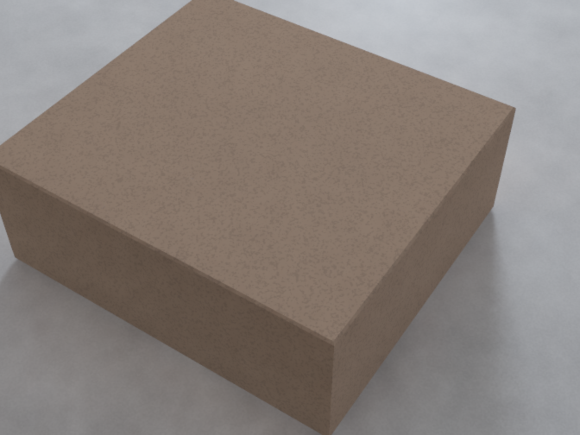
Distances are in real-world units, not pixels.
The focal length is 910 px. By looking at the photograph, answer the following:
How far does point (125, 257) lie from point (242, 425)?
69 millimetres

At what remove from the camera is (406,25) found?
1.549ft

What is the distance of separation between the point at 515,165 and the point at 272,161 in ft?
0.430

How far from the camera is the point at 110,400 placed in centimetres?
31.7

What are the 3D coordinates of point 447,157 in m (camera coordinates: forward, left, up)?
(0.322, -0.056, 0.021)

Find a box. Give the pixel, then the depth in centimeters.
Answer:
[255, 198], 30.8 centimeters

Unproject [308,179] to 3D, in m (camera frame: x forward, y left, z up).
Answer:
(0.315, -0.006, 0.013)

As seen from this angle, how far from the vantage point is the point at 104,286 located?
1.086 ft

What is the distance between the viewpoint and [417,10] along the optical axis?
0.481 meters

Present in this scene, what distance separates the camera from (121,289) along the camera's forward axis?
324mm

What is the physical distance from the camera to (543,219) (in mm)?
376

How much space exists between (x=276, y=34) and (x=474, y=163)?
0.341ft

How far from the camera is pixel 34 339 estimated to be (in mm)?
335

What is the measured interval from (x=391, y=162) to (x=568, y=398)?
10.3cm

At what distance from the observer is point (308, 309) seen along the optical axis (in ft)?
0.903

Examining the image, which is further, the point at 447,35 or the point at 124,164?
the point at 447,35
